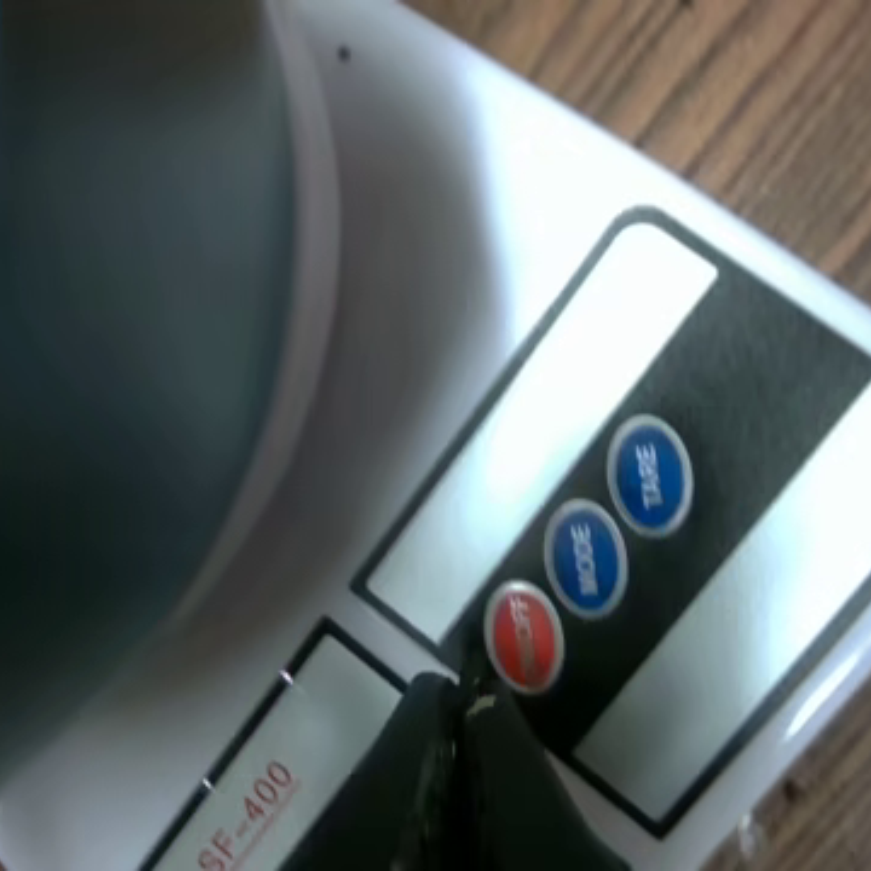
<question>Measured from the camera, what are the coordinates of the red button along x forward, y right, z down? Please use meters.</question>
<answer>(0.110, 0.008, 0.028)</answer>
